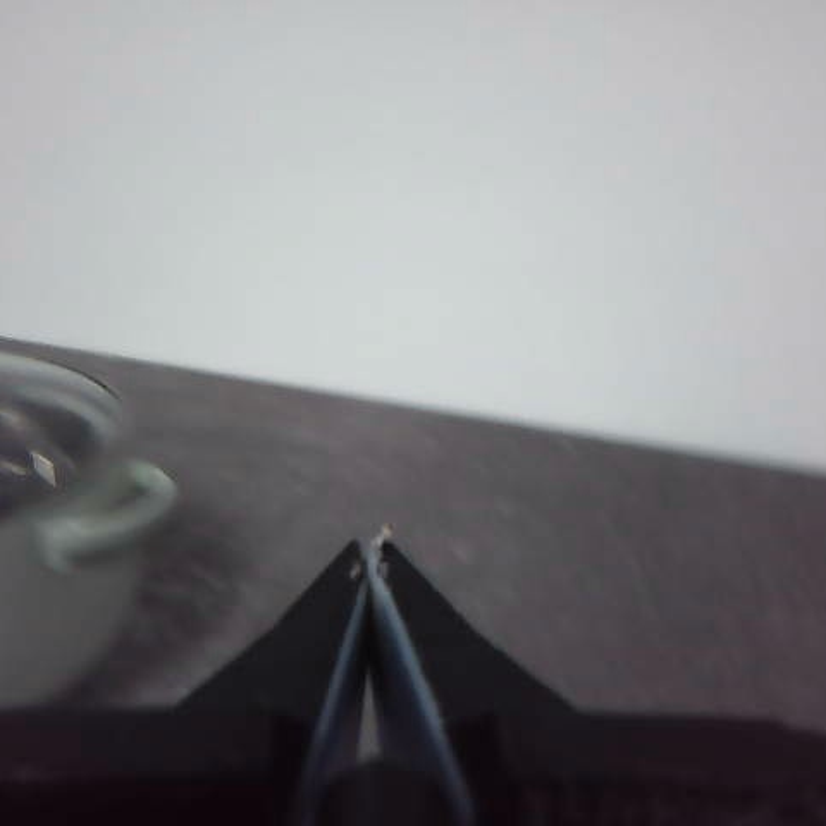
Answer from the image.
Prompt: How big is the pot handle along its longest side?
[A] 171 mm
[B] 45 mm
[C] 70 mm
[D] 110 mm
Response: [C] 70 mm

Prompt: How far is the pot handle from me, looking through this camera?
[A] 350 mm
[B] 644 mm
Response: [A] 350 mm

